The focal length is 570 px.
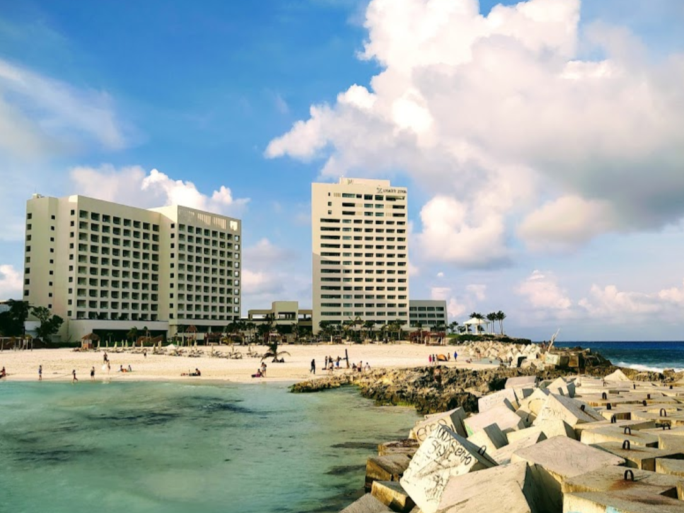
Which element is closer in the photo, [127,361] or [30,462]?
[30,462]

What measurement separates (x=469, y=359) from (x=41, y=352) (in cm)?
5678

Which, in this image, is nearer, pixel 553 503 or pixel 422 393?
pixel 553 503

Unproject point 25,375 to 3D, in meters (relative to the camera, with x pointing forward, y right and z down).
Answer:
(53.95, -29.64, 11.22)

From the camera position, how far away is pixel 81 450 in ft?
68.2

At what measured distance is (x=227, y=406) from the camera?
108 feet

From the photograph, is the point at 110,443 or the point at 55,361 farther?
the point at 55,361

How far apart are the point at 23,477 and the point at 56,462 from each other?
6.36ft

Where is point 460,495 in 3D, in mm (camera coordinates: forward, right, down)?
(7717, 1594, 3211)

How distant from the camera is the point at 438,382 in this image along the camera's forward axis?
3492 cm

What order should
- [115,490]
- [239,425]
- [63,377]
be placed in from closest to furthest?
[115,490]
[239,425]
[63,377]

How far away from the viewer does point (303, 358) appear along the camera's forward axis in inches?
3003

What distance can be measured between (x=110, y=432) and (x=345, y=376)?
23.8m

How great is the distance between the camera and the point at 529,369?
4504cm

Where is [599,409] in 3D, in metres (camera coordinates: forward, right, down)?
(15.27, 6.85, 4.09)

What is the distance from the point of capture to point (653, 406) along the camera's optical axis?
16.0 meters

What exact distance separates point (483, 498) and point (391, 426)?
54.9 feet

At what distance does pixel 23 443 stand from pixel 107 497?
32.1 ft

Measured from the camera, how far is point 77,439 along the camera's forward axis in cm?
2304

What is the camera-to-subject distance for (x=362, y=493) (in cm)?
1372

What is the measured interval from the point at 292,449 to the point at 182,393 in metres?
22.0

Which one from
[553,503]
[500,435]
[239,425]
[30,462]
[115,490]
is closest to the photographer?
[553,503]

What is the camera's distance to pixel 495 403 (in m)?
18.7
